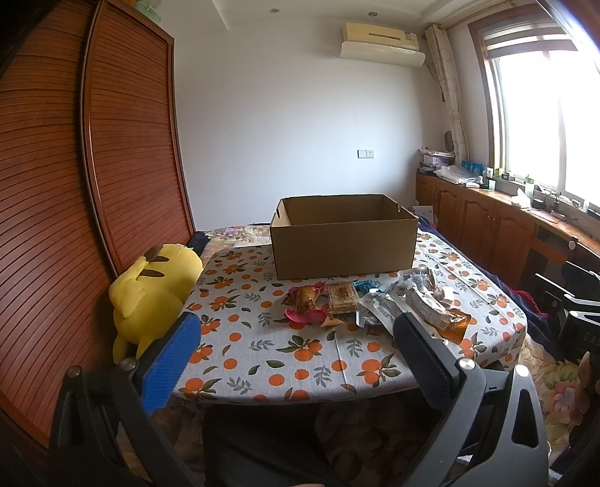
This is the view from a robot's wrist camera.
[request] Reading the objects left to right like words in a sentence, does the yellow plush toy come after or before the orange packet at 446,322?
[reply] before
[request] Suppose we store range-from-camera for the yellow plush toy and the orange packet at 446,322. Which gets the minimum of the two ranges, the orange packet at 446,322 or the yellow plush toy?
[reply] the orange packet
[request] Is the yellow plush toy's center x pixel coordinate greater than the orange packet at 446,322's?
[reply] no
